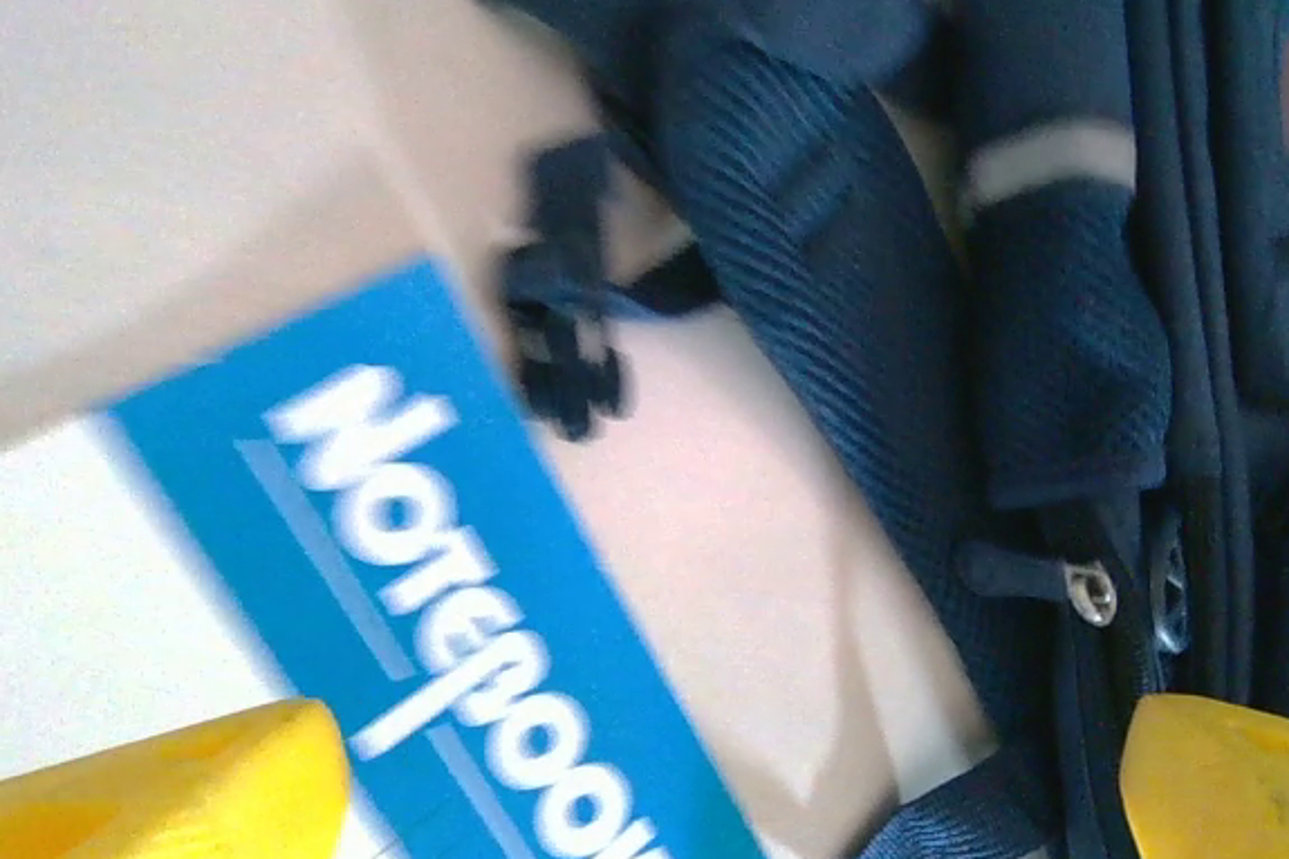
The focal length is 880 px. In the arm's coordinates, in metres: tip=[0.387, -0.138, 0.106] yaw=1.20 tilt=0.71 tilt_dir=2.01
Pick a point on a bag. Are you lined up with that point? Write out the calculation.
Bag: at (1083, 433)
Spot straight below the gripper: (497, 613)
Offset right in the image ≈ 0.114 m
Offset up in the image ≈ 0.033 m
Image right, in the arm's axes = (cos(yaw), sin(yaw)) = (cos(1.20), sin(1.20)) = (0.362, 0.932)
Image up, in the arm's axes = (-sin(yaw), cos(yaw)) = (-0.932, 0.362)
Move = offset right × image right + offset up × image up = 0.114 × (0.362, 0.932) + 0.033 × (-0.932, 0.362) = (0.011, 0.118) m
Goal = tip + move = (0.387, -0.138) + (0.011, 0.118) = (0.398, -0.020) m
Length of the move = √(0.011² + 0.118²) = 0.119 m
Lined up (within 0.02 m)? 0.119 ≥ 0.02, so no
